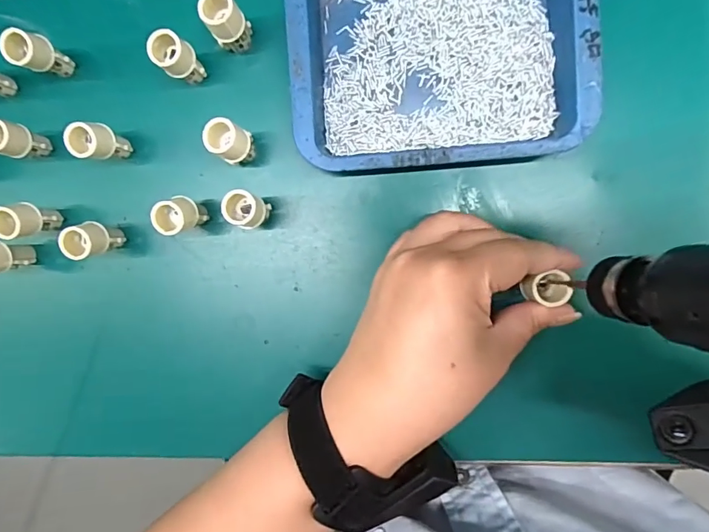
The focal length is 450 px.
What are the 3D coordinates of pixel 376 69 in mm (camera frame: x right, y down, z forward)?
(12, -114, 261)

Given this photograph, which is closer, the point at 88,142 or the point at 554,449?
the point at 88,142

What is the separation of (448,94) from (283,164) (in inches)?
4.11

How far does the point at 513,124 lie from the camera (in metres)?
0.255

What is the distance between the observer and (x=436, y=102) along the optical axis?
0.261 metres

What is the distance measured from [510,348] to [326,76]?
0.182 meters

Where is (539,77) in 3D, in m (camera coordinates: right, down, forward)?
(0.099, -0.102, 0.250)

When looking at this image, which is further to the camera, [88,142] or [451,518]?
[451,518]

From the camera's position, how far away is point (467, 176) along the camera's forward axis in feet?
0.871

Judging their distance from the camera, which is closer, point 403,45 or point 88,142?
point 88,142

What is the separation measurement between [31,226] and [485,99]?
0.274 meters

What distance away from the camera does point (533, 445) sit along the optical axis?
27.6 centimetres

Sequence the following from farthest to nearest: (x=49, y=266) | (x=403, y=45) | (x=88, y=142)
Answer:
(x=49, y=266)
(x=403, y=45)
(x=88, y=142)

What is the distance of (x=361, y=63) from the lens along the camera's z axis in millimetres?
261

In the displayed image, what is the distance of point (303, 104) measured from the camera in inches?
9.63

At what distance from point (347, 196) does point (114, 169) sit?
15.0 cm

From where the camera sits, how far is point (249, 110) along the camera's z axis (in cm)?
27.6

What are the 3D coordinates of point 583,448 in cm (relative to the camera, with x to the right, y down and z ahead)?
(13.1, 10.5, 27.0)

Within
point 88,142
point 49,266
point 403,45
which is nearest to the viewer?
point 88,142

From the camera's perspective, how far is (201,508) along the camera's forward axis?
224 mm

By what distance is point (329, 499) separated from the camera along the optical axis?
0.687 ft

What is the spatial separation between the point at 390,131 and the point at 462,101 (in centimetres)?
4.3

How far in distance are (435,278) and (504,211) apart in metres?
0.093
